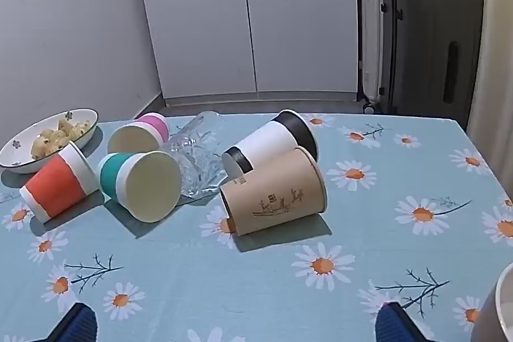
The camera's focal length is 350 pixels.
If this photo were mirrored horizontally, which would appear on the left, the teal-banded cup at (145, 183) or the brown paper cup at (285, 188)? the brown paper cup
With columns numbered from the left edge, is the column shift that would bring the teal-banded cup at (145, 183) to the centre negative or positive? positive
